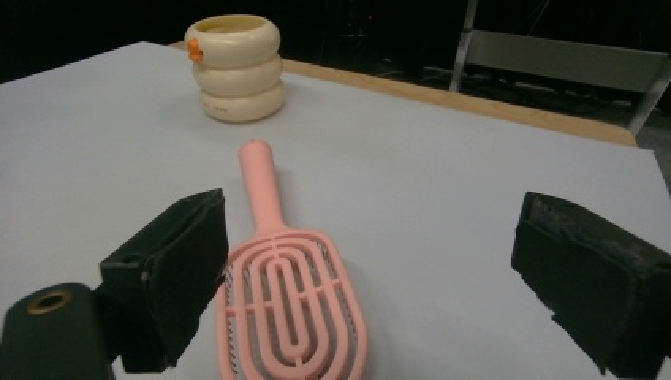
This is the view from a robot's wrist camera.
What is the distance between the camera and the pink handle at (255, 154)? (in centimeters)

29.3

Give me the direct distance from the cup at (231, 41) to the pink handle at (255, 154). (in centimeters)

13.6

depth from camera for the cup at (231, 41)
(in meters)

0.347

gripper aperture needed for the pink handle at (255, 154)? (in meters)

0.023

